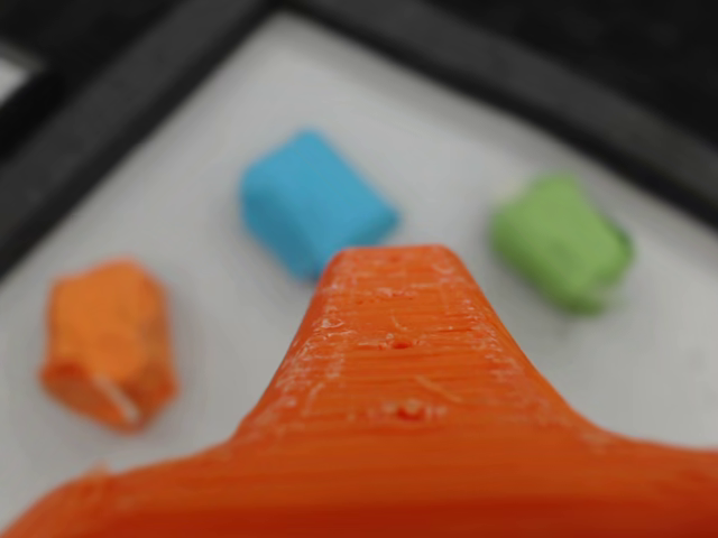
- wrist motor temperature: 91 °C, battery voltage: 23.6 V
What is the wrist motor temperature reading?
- 91 °C
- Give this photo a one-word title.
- Blocks
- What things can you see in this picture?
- Three small blurry lumps in different colours on a white surface with a dark border, and an orange gripper part in front.
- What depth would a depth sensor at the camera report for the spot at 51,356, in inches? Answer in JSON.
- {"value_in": 9.7}
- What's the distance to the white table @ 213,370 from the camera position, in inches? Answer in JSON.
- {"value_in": 10.8}
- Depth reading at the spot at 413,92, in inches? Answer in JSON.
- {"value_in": 12.6}
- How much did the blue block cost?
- Can't tell from the photo.
